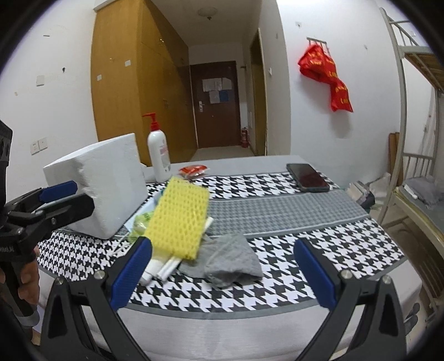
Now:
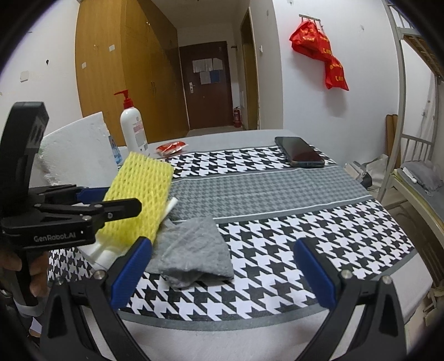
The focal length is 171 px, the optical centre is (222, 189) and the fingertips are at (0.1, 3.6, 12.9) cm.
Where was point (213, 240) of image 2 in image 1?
[245, 251]
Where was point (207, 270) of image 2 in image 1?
[246, 272]
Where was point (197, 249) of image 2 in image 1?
[233, 258]
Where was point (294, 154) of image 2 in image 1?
[303, 180]
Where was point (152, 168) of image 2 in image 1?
[192, 192]
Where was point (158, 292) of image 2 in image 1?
[202, 292]
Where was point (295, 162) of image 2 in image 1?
[304, 188]
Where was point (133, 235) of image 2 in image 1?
[180, 247]
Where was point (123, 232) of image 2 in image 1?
[171, 244]
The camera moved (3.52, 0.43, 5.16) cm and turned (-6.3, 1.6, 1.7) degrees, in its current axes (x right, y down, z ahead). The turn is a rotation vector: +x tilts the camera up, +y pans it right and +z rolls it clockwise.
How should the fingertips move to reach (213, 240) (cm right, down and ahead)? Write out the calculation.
Same point in image 1: (245, 251)
Lens distortion: too large to triangulate
Estimated depth ≈ 16.4 cm
Right of the camera ≈ -0.9 cm
Down from the camera ≈ 5.1 cm
From the fingertips = (right, down, depth) − fingertips = (-0.9, 5.1, 16.4) − (0.1, 3.6, 12.9) = (-1.0, 1.5, 3.5) cm
Between the fingers? no
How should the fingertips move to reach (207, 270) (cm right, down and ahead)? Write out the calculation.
Same point in image 1: (246, 272)
Lens distortion: too large to triangulate
Estimated depth ≈ 12.7 cm
Right of the camera ≈ -1.2 cm
Down from the camera ≈ 6.6 cm
From the fingertips = (right, down, depth) − fingertips = (-1.2, 6.6, 12.7) − (0.1, 3.6, 12.9) = (-1.3, 3.0, -0.2) cm
Between the fingers? no
